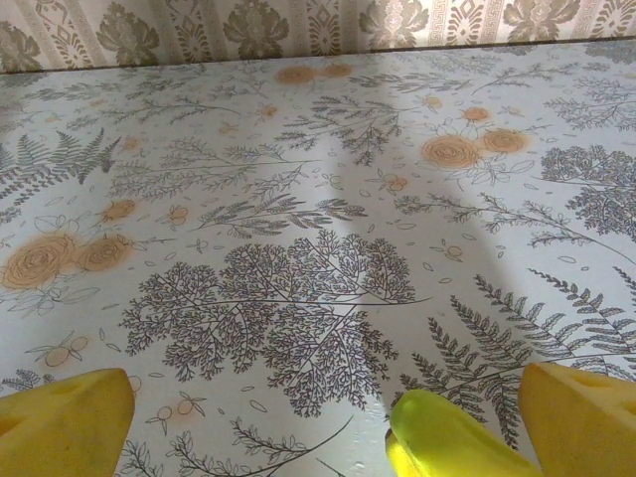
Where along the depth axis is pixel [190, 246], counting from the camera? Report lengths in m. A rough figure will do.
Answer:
Approximately 0.24 m.
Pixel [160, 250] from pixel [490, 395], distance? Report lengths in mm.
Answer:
Around 196 mm.
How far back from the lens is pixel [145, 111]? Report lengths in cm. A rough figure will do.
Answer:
Maybe 35 cm.
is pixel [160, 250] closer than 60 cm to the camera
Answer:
Yes.
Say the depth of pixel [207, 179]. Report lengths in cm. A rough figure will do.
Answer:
About 28 cm.
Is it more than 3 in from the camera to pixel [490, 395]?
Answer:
Yes.
